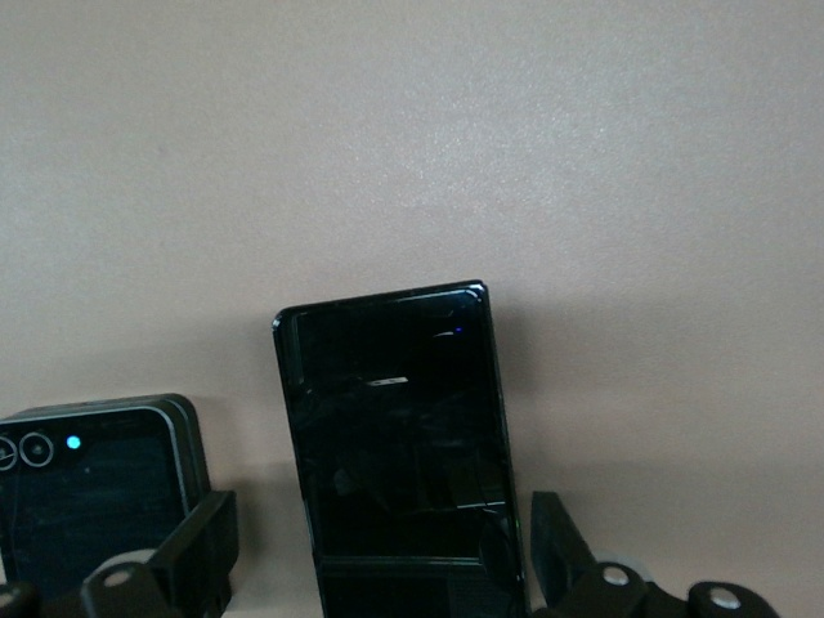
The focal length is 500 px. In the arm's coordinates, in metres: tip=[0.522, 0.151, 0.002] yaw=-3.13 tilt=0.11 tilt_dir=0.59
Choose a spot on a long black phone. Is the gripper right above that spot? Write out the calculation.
Long black phone: pixel (393, 438)
Going straight down, the gripper lands at: (384, 503)
Offset right in the image ~ 0.004 m
Offset up in the image ~ 0.025 m
Image right, in the arm's axes = (cos(yaw), sin(yaw)) = (cos(-3.13), sin(-3.13)) = (-1.000, -0.012)
Image up, in the arm's axes = (-sin(yaw), cos(yaw)) = (0.012, -1.000)
Move = offset right * image right + offset up * image up = 0.004 * (-1.000, -0.012) + 0.025 * (0.012, -1.000) = (-0.004, -0.025) m
New position = tip + move = (0.522, 0.151) + (-0.004, -0.025) = (0.518, 0.126) m
Distance to move = sqrt((-0.004)**2 + (-0.025)**2) = 0.025 m
Lined up (within 0.02 m)? 0.025 >= 0.02, so no
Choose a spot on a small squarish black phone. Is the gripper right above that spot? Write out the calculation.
Small squarish black phone: pixel (92, 483)
Going straight down, the gripper lands at: (384, 503)
Offset right in the image ~ -0.101 m
Offset up in the image ~ 0.005 m
Image right, in the arm's axes = (cos(yaw), sin(yaw)) = (cos(-3.13), sin(-3.13)) = (-1.000, -0.012)
Image up, in the arm's axes = (-sin(yaw), cos(yaw)) = (0.012, -1.000)
Move = offset right * image right + offset up * image up = -0.101 * (-1.000, -0.012) + 0.005 * (0.012, -1.000) = (0.101, -0.004) m
New position = tip + move = (0.522, 0.151) + (0.101, -0.004) = (0.623, 0.147) m
Distance to move = sqrt(0.101**2 + (-0.004)**2) = 0.101 m
Lined up (within 0.02 m)? 0.101 >= 0.02, so no
